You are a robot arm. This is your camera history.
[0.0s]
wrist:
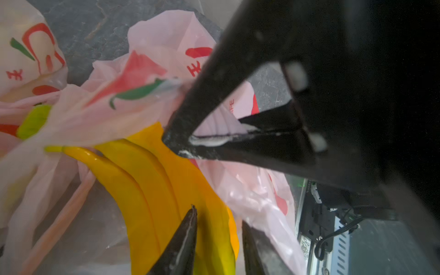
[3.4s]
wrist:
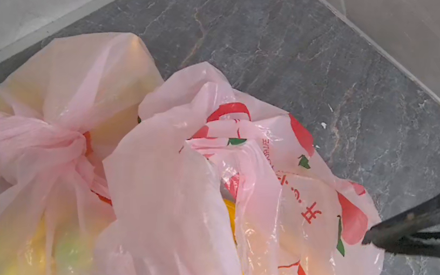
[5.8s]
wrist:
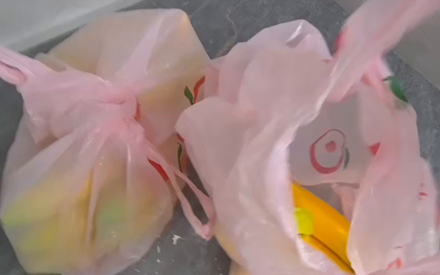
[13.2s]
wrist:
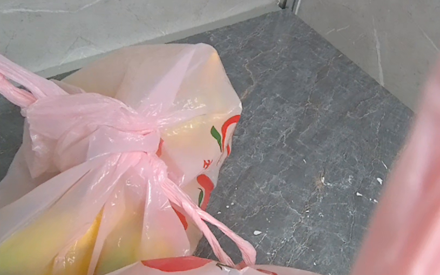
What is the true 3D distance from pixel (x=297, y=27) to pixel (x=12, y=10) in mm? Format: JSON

{"result_mm": 472}

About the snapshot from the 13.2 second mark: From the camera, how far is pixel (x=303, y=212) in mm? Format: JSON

{"result_mm": 442}

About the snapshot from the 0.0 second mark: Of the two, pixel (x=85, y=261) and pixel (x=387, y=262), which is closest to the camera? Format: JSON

{"result": "pixel (x=85, y=261)"}

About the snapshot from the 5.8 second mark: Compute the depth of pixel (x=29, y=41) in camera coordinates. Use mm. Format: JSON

{"result_mm": 586}

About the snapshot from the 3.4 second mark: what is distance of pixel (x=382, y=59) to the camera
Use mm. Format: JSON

{"result_mm": 615}

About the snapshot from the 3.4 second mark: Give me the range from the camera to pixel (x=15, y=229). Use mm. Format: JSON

{"result_mm": 348}

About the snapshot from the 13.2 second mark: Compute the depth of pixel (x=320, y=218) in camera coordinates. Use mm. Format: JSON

{"result_mm": 440}

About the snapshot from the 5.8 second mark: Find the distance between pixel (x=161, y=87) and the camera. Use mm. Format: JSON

{"result_mm": 393}

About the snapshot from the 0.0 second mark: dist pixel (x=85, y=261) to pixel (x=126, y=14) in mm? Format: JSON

{"result_mm": 456}

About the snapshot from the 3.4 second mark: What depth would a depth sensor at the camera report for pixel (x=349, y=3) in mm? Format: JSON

{"result_mm": 699}

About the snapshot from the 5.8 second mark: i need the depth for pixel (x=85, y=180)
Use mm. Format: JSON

{"result_mm": 340}

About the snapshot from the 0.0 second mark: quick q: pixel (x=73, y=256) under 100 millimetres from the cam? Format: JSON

{"result": false}

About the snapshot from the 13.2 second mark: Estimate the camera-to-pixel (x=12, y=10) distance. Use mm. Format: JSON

{"result_mm": 494}

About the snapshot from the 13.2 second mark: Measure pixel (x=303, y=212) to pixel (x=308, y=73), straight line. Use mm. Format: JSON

{"result_mm": 278}

